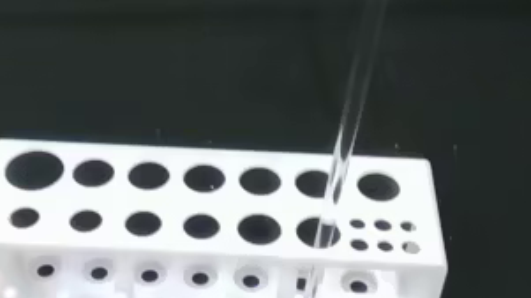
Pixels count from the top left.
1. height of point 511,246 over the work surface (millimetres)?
0 mm
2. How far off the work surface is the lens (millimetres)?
490 mm
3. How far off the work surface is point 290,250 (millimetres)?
89 mm
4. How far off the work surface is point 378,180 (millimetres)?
79 mm
